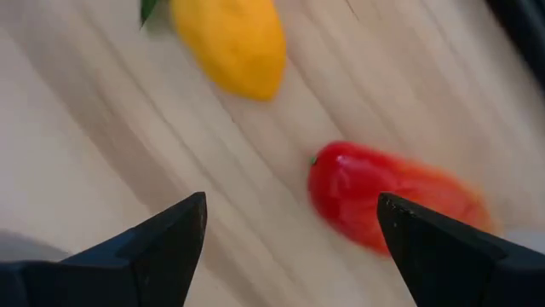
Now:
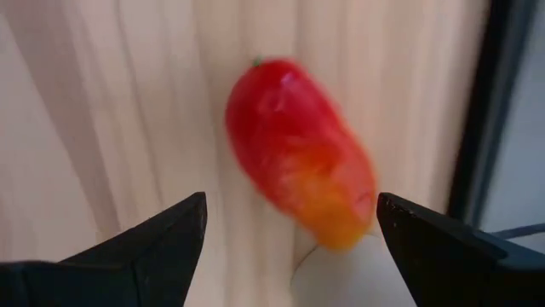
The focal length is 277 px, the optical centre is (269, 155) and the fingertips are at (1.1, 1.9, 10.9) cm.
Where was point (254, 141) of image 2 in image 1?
[343, 217]
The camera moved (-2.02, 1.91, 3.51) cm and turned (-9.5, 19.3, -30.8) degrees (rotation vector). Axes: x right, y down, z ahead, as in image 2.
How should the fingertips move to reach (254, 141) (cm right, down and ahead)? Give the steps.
Match in image 1: (343, 217)
Lens distortion: small
With the camera's turn undone = (343, 217) rotated by (9.5, -19.3, 30.8) degrees = (223, 175)
Parallax in y = 175 - 141 = 34 px
Pixels from centre = 175 - 155 = 20 px
Depth = (focal length · move down - pixels from centre · move ahead) / parallax = (277 · 1.91 - 20 · 3.51) / 34 = (529.07 - 70.2) / 34 = 458.87 / 34 = 13.5 cm
Right of the camera = (x - centre x) · depth / focal length = (254 - 269) · 13.5 / 277 = -0.7 cm
Down from the camera = (y - centre y) · depth / focal length = (141 - 155) · 13.5 / 277 = -0.7 cm
From the fingertips = (right, down, depth) - fingertips = (-0.7, -0.7, 13.5) - (1.1, 1.9, 10.9) = (-1.8, -2.6, 2.6) cm
Would closing now pinch that exact spot? no
